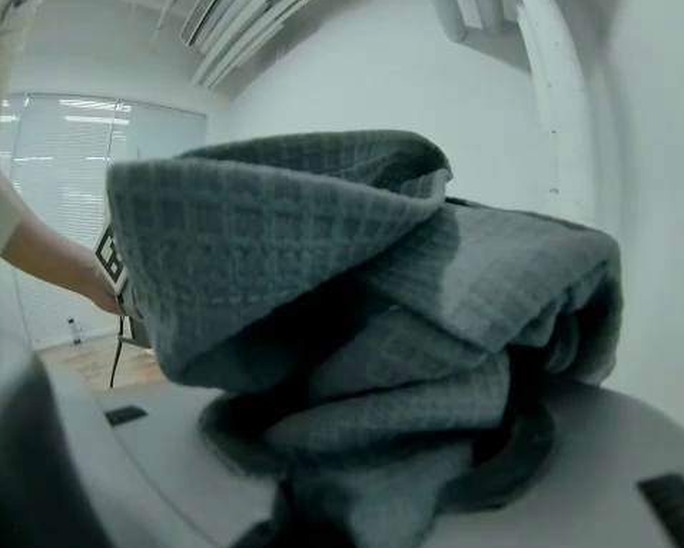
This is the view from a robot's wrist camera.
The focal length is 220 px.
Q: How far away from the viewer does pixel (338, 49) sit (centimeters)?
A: 99.1 centimetres.
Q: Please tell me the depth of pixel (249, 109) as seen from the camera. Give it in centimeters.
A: 171.2 centimetres.
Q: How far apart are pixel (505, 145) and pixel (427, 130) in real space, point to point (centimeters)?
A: 35.6 centimetres.
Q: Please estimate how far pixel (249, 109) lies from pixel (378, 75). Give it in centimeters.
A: 149.5 centimetres.
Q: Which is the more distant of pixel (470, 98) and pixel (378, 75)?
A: Pixel (378, 75).
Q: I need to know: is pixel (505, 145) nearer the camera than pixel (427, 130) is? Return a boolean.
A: True
